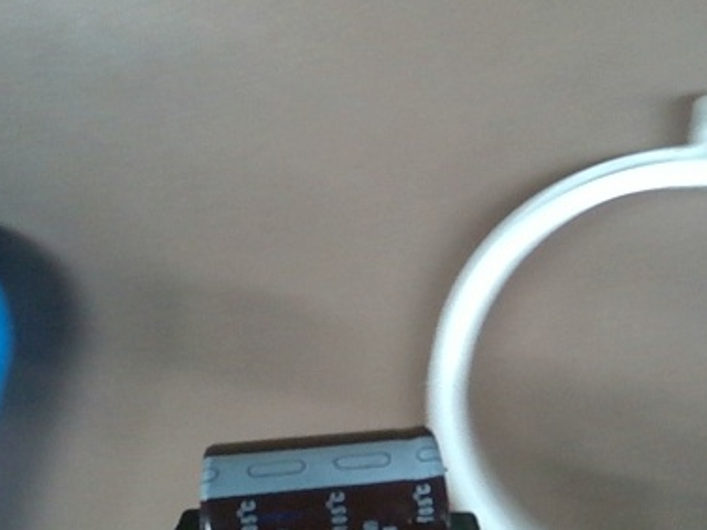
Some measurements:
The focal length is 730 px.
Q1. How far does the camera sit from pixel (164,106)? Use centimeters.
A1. 25.9 centimetres

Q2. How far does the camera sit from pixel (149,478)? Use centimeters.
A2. 28.7 centimetres

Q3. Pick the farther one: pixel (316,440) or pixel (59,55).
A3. pixel (59,55)

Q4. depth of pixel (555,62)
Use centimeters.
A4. 23.9 centimetres

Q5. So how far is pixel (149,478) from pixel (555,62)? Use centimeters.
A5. 21.6 centimetres

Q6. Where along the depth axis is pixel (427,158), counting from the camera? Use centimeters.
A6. 25.1 centimetres

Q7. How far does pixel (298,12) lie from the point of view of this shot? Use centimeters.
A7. 24.8 centimetres

